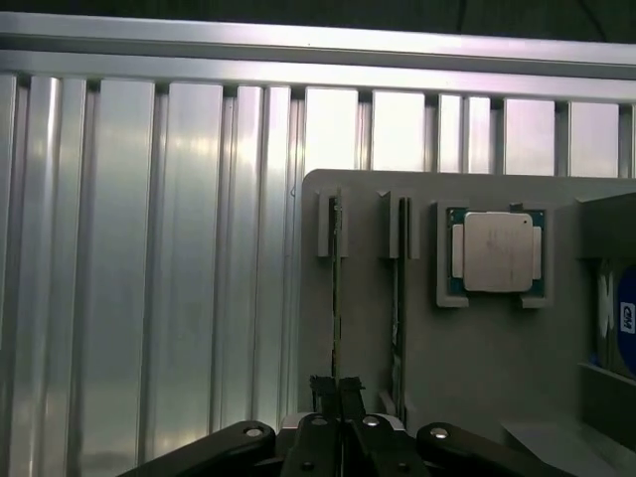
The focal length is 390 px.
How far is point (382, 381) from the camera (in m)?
0.216
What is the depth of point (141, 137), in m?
0.226
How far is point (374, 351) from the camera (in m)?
0.217
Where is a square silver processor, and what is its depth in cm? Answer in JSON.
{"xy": [498, 253], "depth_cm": 20.8}
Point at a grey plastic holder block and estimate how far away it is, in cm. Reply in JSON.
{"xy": [487, 363], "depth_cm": 21.9}
